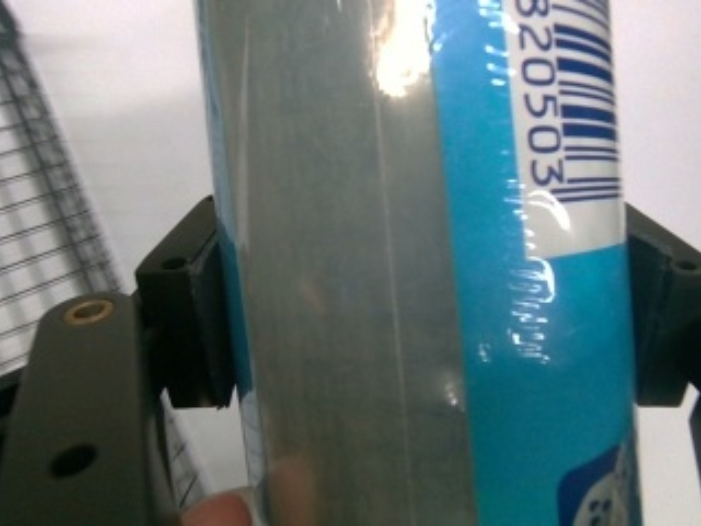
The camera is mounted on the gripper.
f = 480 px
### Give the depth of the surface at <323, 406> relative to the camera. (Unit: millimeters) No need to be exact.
From the lens, the surface at <323, 406> is about 67 mm away.

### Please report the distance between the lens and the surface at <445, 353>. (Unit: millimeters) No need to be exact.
Relative to the camera, the surface at <445, 353> sits at a depth of 63 mm.

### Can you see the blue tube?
Yep.

